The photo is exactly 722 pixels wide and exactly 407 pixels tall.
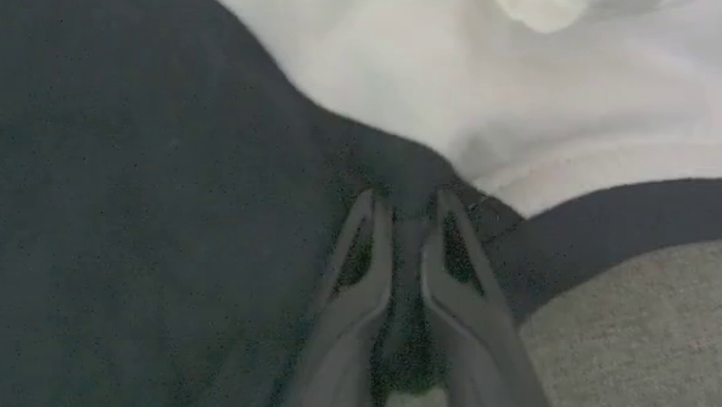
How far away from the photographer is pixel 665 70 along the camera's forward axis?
4.92 inches

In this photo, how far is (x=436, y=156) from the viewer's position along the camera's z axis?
0.116m

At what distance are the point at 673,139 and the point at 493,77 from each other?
0.045 metres

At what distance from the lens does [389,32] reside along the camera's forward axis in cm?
11.7

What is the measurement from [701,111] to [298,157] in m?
0.091

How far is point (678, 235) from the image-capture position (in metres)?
0.123

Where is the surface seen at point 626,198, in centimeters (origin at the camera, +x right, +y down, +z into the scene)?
(5.6, -0.1, 12.4)

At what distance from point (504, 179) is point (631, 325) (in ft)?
0.128

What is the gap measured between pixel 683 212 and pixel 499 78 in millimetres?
50

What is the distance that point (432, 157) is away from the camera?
0.116 metres

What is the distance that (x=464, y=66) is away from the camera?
4.63 inches

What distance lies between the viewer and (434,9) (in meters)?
0.117

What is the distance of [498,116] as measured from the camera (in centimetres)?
11.7

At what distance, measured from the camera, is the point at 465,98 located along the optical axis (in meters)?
0.117

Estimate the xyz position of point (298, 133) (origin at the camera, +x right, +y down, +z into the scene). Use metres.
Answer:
(-0.012, -0.013, 0.114)

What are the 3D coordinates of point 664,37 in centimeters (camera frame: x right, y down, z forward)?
(6.7, -3.6, 12.4)
